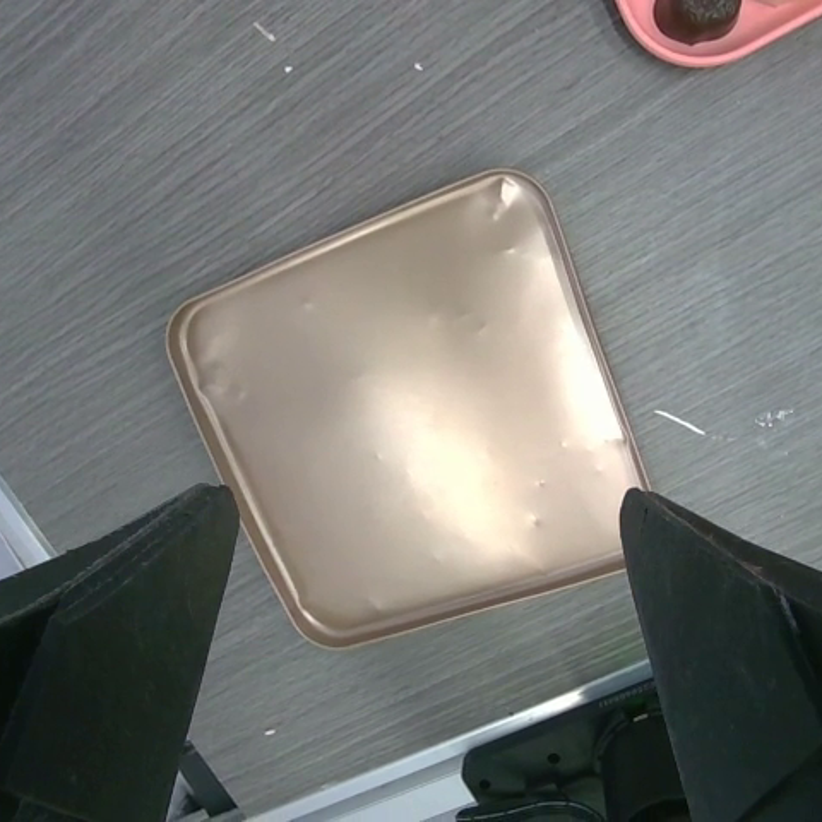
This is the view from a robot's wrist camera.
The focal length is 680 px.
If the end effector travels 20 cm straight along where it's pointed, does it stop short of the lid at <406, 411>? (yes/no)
No
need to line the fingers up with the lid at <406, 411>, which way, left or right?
left
